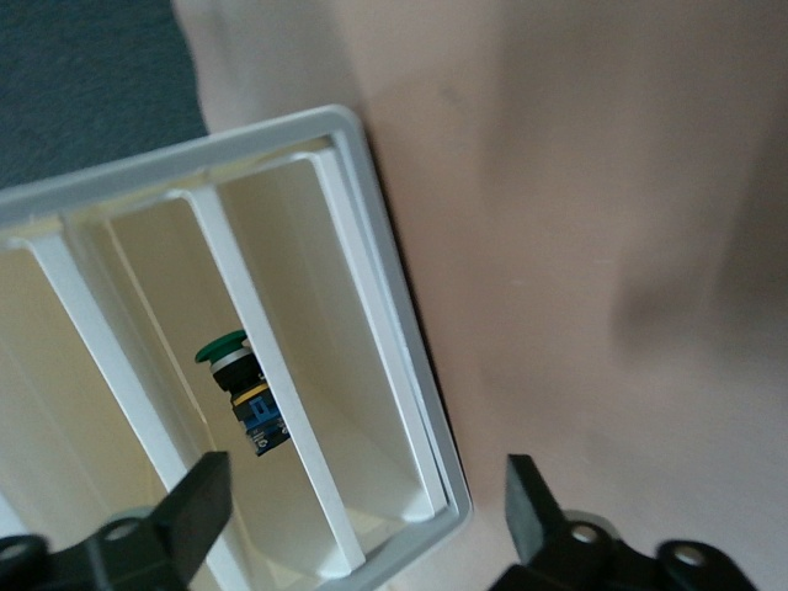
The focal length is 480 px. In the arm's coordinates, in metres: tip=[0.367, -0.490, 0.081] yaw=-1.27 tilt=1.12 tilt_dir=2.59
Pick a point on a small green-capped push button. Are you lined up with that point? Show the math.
Small green-capped push button: pixel (228, 344)
Going straight down, the gripper lands at: (549, 369)
Gap right in the picture ≈ -0.161 m
Gap up in the picture ≈ -0.064 m (measured parallel to the ground, though from here the point appears above the landing spot)
Picture right, in the arm's axes = (cos(yaw), sin(yaw)) = (cos(-1.27), sin(-1.27)) = (0.296, -0.955)
Picture up, in the arm's axes = (-sin(yaw), cos(yaw)) = (0.955, 0.296)
Move = gap right · picture right + gap up · picture up = -0.161 · (0.296, -0.955) + (-0.064) · (0.955, 0.296) = (-0.109, 0.135) m
Target = tip + move = (0.367, -0.490) + (-0.109, 0.135) = (0.258, -0.355) m
Length of the move = √((-0.109)² + 0.135²) = 0.174 m
Lined up (within 0.02 m)? 0.174 ≥ 0.02, so no
